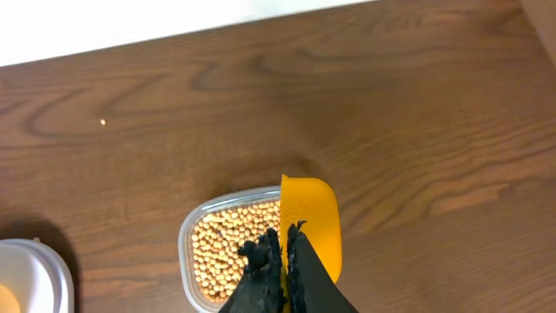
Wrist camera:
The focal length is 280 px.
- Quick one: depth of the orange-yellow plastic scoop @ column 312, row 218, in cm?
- Close to 12 centimeters.
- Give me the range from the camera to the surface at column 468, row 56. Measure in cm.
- Maybe 46 centimeters.
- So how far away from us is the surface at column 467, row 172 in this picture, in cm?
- The camera is 40 centimeters from the surface at column 467, row 172.
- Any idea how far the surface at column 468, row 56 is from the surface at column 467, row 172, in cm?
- Close to 20 centimeters.
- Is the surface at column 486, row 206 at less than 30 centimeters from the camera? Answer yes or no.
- No.
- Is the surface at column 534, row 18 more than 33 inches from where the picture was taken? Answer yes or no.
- No.
